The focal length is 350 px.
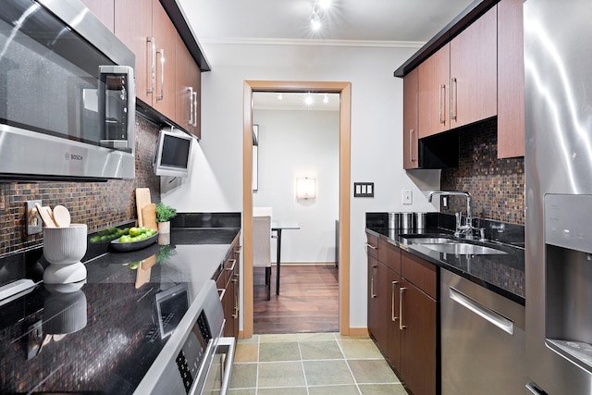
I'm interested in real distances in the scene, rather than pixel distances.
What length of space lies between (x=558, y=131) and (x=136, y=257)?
1.71m

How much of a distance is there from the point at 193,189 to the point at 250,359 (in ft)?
4.47

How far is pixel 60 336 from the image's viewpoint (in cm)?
80

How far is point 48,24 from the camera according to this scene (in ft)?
2.38

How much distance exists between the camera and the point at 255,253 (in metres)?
3.82

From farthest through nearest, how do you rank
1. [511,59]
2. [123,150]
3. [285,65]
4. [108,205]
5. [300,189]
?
[300,189], [285,65], [108,205], [511,59], [123,150]

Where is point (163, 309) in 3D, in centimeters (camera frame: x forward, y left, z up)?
(96, 36, -30)

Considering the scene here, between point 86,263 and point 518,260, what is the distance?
1.94 m

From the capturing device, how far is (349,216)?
2.93 m

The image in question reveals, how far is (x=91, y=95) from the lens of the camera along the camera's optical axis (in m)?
0.89

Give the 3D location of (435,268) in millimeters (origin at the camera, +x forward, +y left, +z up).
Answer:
(1688, -665, -340)

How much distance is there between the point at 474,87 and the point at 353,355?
1948 millimetres

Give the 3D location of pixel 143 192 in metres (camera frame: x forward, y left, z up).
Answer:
(2.39, 1.03, 0.03)

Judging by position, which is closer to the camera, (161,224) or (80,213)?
(80,213)

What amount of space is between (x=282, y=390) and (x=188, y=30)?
226 cm

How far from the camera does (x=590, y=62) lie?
0.81 meters

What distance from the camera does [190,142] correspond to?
2650 mm

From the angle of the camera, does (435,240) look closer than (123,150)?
No

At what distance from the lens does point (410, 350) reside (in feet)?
6.51

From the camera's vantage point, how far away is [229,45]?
285cm

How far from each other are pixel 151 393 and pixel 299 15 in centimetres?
249

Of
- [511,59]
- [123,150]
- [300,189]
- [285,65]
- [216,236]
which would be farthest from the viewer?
[300,189]

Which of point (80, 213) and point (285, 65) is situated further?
point (285, 65)
